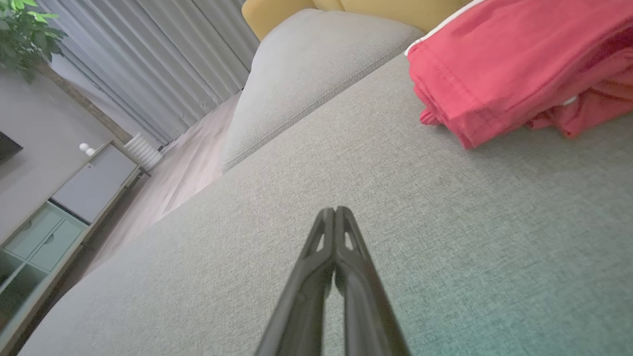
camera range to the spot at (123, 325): 272 mm.
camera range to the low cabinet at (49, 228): 1877 mm.
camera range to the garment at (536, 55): 129 mm.
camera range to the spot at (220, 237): 276 mm.
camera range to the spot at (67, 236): 1944 mm.
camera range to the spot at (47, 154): 2426 mm.
